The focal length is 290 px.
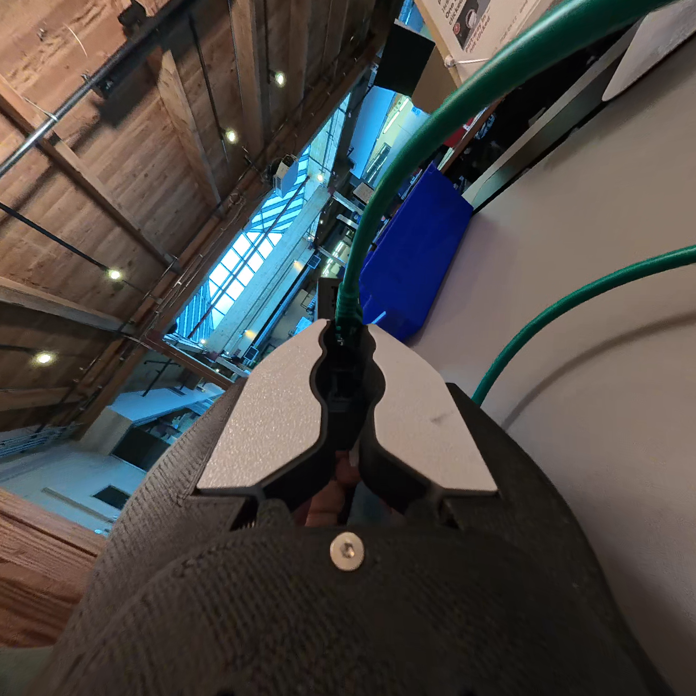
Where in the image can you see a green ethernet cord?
(376,211)

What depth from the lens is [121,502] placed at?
12.783 feet

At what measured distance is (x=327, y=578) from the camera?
0.154 ft

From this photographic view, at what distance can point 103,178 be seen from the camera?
308.0cm

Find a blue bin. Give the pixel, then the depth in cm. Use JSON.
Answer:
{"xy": [410, 256], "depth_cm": 39.1}

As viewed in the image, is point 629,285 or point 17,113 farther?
point 17,113

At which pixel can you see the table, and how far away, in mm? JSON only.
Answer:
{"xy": [602, 226], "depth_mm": 186}

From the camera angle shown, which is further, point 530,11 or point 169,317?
point 169,317

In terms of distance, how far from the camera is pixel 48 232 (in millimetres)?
2780

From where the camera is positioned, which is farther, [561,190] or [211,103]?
[211,103]

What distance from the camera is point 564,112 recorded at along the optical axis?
14.82 inches

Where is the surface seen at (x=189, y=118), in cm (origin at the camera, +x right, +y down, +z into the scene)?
(-175.2, -253.2, 321.9)

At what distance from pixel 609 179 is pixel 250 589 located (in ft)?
0.99

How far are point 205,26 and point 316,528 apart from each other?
4.83 metres

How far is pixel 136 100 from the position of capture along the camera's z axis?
2899 millimetres

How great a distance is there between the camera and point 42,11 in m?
1.95

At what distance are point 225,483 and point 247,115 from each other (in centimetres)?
579.1

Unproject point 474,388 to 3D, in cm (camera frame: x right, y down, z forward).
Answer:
(8.8, 2.8, 20.4)

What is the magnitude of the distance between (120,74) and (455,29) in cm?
318.9

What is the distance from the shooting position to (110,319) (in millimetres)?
4046
